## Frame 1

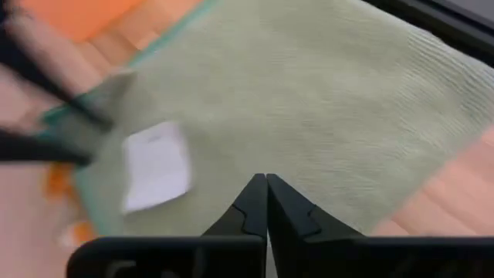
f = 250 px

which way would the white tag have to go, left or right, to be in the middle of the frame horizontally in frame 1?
Right
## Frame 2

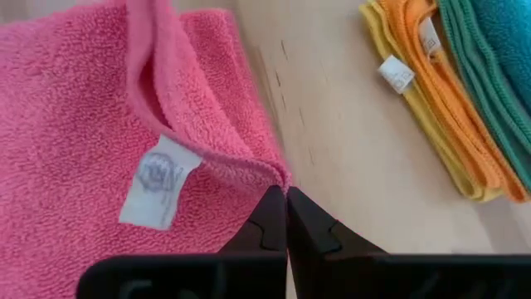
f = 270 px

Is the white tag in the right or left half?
Left
